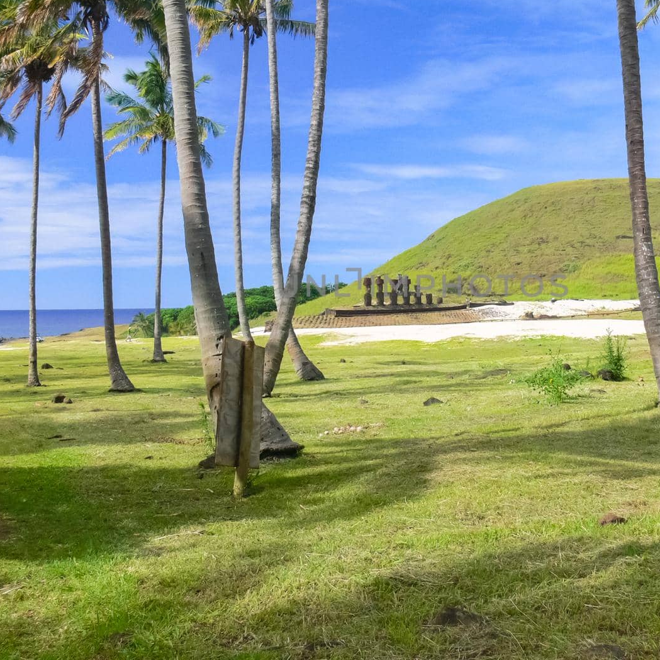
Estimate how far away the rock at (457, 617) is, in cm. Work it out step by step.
Edges: (430, 620), (484, 620)
Actual size ~ 31.2 cm
Size in pixels = 484 - 430 = 54 px
Focal length ~ 760 px
Distance = focal length * actual size / size in pixels = 760 * 31.2 / 54 = 439.1 cm
